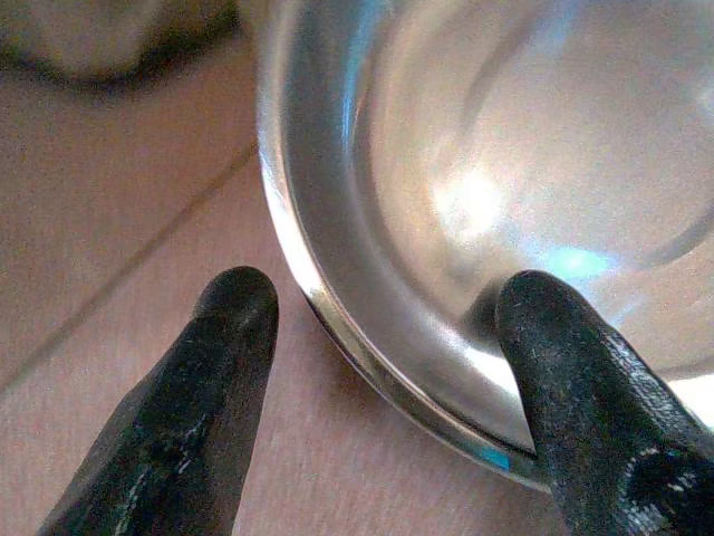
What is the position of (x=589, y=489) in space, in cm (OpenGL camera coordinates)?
(3.3, -3.1, -6.4)

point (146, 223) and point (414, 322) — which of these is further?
point (146, 223)

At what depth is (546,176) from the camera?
12.1cm

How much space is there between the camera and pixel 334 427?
108 millimetres

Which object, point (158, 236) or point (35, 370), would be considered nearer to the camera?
point (35, 370)

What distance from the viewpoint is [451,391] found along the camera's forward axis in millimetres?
98

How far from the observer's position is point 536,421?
0.080 meters

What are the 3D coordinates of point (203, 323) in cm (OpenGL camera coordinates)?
(-2.8, -0.9, -8.0)

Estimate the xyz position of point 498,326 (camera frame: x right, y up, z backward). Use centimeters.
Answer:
(3.1, -1.2, -9.9)

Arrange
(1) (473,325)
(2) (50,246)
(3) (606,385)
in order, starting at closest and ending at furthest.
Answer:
(3) (606,385) → (1) (473,325) → (2) (50,246)

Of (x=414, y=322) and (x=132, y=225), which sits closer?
(x=414, y=322)

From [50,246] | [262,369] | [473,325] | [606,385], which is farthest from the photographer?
[50,246]

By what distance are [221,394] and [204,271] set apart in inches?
2.91

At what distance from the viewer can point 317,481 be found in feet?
0.333

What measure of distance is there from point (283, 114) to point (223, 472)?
80mm

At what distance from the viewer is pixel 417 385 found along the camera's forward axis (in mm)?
96

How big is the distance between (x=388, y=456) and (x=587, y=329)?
0.181ft

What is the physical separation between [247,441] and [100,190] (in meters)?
0.113

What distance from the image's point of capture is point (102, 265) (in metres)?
0.134

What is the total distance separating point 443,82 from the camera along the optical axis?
0.124 meters

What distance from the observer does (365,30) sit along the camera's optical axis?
0.120 m

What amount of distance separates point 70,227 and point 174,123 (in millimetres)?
55

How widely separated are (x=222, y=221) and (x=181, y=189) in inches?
0.86
